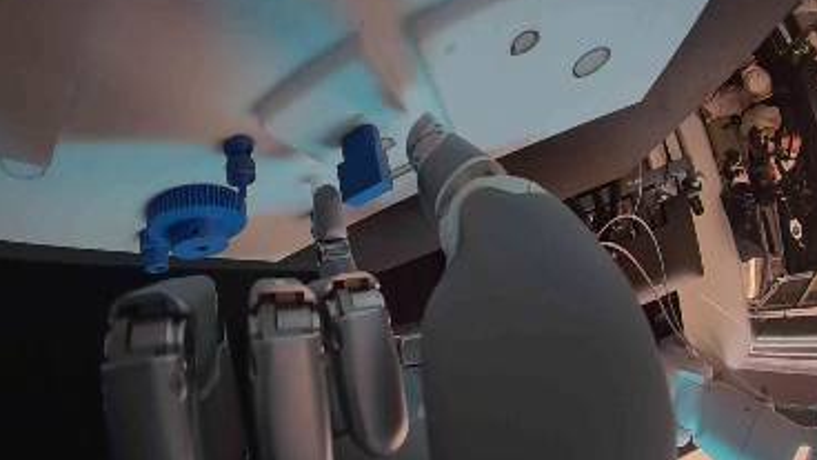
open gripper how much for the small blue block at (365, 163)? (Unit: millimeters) I'd put it at 22 mm.
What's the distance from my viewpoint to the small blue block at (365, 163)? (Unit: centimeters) 12.4 cm from the camera.
